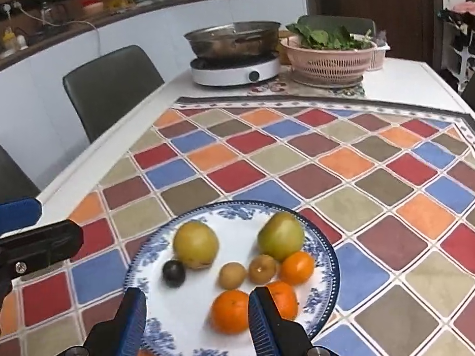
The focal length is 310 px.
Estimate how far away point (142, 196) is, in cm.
46.0
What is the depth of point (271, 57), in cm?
72.9
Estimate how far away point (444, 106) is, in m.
0.53
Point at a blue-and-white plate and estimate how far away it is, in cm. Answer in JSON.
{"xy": [179, 335], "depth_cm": 26.8}
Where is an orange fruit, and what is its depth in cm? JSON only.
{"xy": [230, 307], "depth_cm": 25.1}
